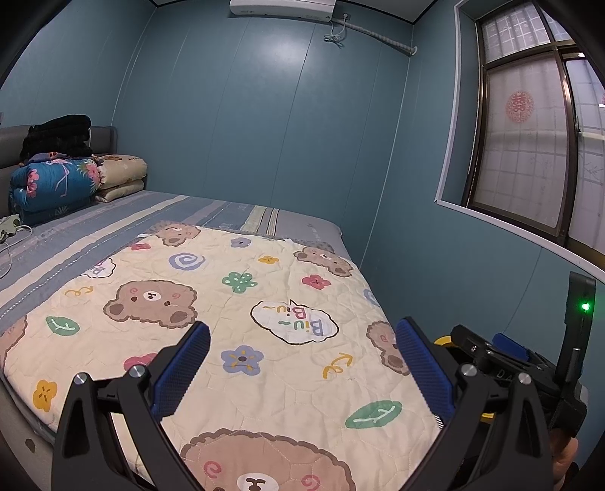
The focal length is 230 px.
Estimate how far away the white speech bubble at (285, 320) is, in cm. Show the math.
Actual size ≈ 19.9 cm
Opposite edges: (251, 310), (334, 336)
Apparent size = √((334 − 251)² + (336 − 310)²) = 87 px
Depth = focal length × actual size / apparent size = 230 × 19.9 / 87 = 52.6 cm
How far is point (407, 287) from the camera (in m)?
1.178
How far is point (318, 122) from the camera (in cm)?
160.5
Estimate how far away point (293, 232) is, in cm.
129.4
